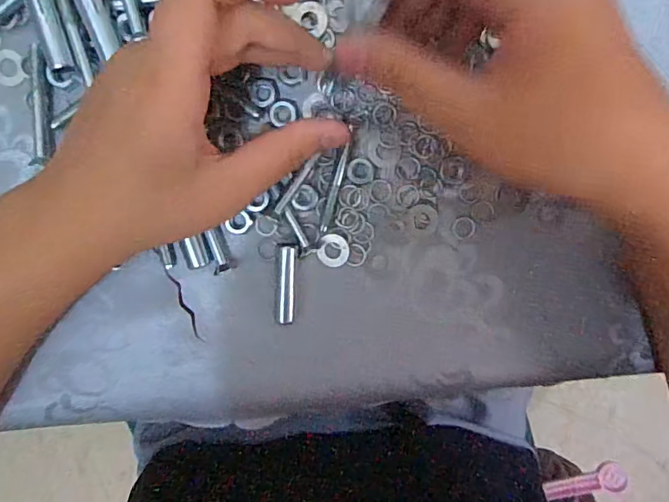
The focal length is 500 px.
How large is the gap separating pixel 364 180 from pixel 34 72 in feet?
0.528

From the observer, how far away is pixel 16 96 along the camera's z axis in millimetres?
234

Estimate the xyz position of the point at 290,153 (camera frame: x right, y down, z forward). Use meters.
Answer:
(-0.018, -0.039, 0.200)

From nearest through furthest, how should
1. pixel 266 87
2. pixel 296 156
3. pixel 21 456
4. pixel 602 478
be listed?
pixel 296 156
pixel 266 87
pixel 21 456
pixel 602 478

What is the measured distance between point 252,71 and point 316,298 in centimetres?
11.3

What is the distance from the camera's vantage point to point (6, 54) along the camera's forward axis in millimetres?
231

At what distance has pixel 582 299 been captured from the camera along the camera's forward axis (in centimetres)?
25.0

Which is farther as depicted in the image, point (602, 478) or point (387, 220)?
point (602, 478)

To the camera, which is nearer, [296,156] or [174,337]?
[296,156]

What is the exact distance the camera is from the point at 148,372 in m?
0.258

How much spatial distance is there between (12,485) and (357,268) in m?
0.470

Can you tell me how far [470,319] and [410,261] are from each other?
4.3cm

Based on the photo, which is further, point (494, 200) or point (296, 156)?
point (494, 200)

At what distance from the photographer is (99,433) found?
58.4 cm

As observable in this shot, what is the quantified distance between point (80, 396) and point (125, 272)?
0.235 ft

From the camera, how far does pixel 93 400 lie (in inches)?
10.18

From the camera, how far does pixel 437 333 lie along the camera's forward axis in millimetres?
257

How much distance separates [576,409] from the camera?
3.277 feet

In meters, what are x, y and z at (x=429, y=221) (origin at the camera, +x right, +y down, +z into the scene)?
(0.047, -0.014, 0.246)

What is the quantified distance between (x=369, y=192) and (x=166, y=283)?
110 millimetres

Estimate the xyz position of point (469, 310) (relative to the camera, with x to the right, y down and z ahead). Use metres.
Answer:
(0.069, 0.030, 0.255)

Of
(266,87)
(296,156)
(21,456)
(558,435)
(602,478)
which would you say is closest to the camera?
(296,156)

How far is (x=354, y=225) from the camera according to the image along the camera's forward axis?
242mm
